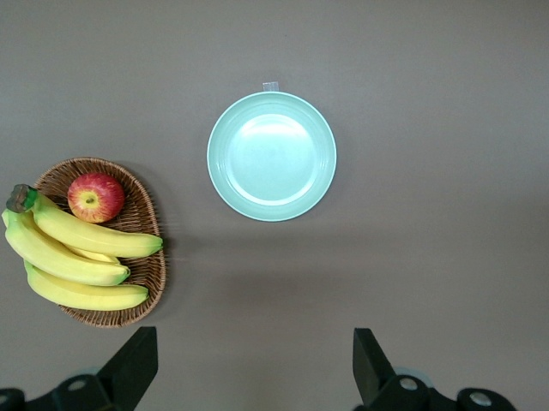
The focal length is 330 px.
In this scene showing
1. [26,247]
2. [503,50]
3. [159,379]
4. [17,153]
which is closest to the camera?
[26,247]

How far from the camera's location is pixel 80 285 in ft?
1.644

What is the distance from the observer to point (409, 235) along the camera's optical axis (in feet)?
1.788

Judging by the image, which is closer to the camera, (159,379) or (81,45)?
(81,45)

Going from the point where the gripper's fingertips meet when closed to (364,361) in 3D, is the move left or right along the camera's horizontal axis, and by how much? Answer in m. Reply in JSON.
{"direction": "right", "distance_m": 0.045}

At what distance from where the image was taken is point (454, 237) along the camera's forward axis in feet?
1.786

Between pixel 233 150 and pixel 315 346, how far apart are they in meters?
0.361

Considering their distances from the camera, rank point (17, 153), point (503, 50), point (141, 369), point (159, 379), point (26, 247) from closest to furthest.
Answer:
1. point (141, 369)
2. point (26, 247)
3. point (503, 50)
4. point (17, 153)
5. point (159, 379)

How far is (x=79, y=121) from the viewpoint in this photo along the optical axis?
527mm

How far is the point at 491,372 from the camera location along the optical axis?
0.576m

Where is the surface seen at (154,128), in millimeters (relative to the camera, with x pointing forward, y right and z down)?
(527, -195, -130)

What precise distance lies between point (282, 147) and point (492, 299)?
0.437 m

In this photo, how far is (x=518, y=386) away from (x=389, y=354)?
234 mm

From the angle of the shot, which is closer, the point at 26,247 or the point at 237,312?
the point at 26,247

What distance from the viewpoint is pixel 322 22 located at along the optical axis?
50.1cm

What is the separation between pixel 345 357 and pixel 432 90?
46.5 centimetres

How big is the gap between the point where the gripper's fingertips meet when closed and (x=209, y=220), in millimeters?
398

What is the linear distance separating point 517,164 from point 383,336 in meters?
0.356

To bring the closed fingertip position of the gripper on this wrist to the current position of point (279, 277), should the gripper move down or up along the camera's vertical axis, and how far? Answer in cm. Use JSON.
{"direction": "down", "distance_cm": 5.3}

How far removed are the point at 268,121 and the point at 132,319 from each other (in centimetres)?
39.3

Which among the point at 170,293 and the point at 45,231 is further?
the point at 170,293

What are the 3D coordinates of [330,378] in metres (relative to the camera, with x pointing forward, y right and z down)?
(0.583, 0.094, 0.300)

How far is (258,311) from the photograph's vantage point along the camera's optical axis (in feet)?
1.862

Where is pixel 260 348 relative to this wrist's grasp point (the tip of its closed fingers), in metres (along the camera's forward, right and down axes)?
(0.413, -0.019, 0.180)

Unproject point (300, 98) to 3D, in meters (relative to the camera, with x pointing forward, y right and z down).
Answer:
(0.514, 0.036, -0.172)

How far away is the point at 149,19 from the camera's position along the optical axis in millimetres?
504

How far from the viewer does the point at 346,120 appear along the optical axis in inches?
20.51
